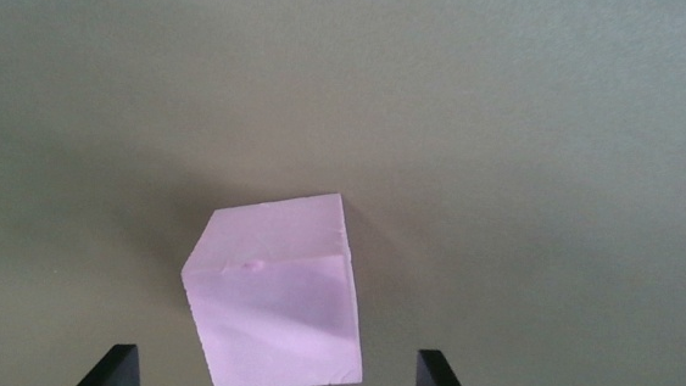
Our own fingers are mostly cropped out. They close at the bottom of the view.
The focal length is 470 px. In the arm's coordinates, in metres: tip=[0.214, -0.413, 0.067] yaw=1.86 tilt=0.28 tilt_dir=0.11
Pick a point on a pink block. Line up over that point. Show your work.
Pink block: pixel (274, 292)
Spot straight below the gripper: (282, 345)
Error right in the picture ≈ -0.002 m
Error up in the picture ≈ 0.024 m
Picture right, in the arm's axes = (cos(yaw), sin(yaw)) = (cos(1.86), sin(1.86)) = (-0.285, 0.958)
Picture up, in the arm's axes = (-sin(yaw), cos(yaw)) = (-0.958, -0.285)
Move = error right * picture right + error up * picture up = -0.002 * (-0.285, 0.958) + 0.024 * (-0.958, -0.285) = (-0.022, -0.009) m
Goal = tip + move = (0.214, -0.413) + (-0.022, -0.009) = (0.192, -0.422) m
Distance to move = sqrt((-0.022)^2 + (-0.009)^2) = 0.024 m
Lined up already (within 0.02 m)? 0.024 >= 0.02, so no
